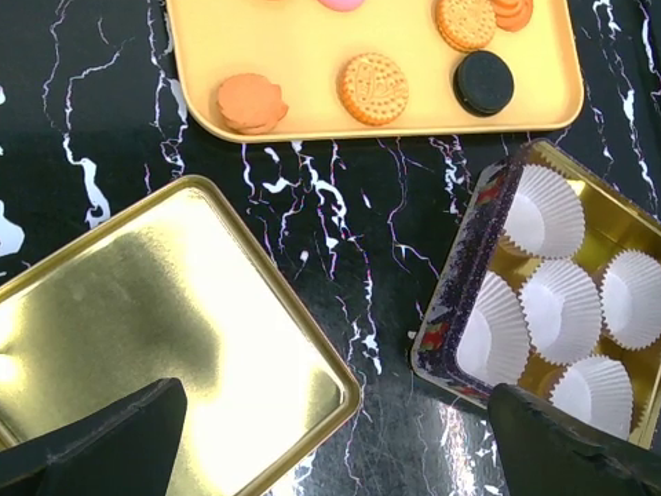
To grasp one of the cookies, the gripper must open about 1.9 inches.
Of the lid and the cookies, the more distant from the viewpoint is the cookies.
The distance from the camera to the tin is 13.2 inches.
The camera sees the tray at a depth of 13.9 inches.
